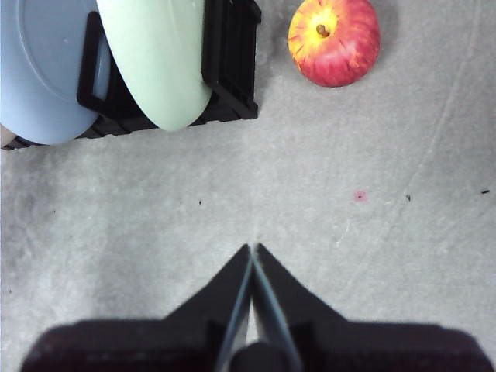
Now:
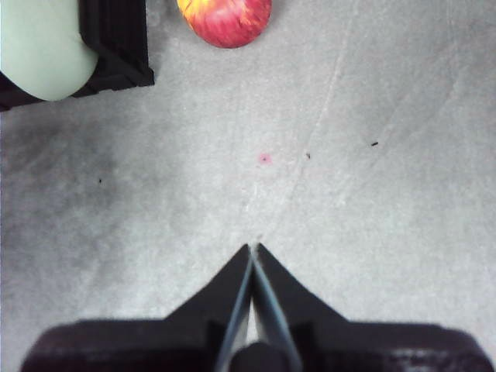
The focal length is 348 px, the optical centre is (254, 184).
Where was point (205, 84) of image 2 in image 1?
[305, 119]
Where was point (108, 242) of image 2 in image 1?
[202, 259]
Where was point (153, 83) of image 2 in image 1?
[256, 116]
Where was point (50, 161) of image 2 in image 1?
[159, 181]
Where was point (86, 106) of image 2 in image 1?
[194, 134]
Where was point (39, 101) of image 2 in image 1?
[157, 128]
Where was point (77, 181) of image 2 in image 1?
[181, 201]
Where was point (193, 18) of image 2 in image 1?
[303, 61]
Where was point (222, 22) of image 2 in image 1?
[330, 65]
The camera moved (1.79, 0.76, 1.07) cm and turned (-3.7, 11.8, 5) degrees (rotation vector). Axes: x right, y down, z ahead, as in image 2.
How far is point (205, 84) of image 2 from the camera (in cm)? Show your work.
Match in image 1: (305, 119)
Lens distortion: small
Without the rotation = (305, 119) rotated by (3.7, -11.8, -5) degrees = (226, 95)
Parallax in x = 226 - 205 = 21 px
Pixels from centre = 226 - 254 = -28 px
Depth = (focal length * move right - pixels from centre * move ahead) / parallax = (348 * 1.79 - (-28) * 1.07) / 21 = (622.92 - (-29.96)) / 21 = 652.88 / 21 = 31.1 cm
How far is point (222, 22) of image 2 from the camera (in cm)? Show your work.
Match in image 1: (330, 65)
Lens distortion: small
Without the rotation = (330, 65) rotated by (3.7, -11.8, -5) degrees = (247, 39)
Parallax in x = 247 - 222 = 25 px
Pixels from centre = 247 - 254 = -7 px
Depth = (focal length * move right - pixels from centre * move ahead) / parallax = (348 * 1.79 - (-7) * 1.07) / 25 = (622.92 - (-7.49)) / 25 = 630.41 / 25 = 25.2 cm
